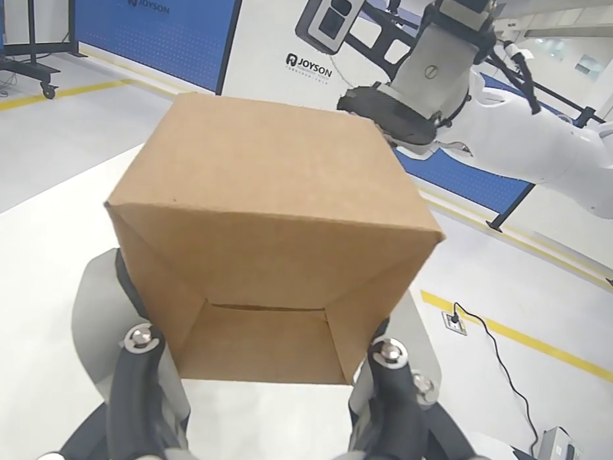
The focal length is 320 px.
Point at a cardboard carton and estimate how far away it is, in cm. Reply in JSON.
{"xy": [274, 232], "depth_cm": 7.6}
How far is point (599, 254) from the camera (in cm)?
295.3
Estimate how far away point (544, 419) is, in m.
1.30
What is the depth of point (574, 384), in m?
1.55
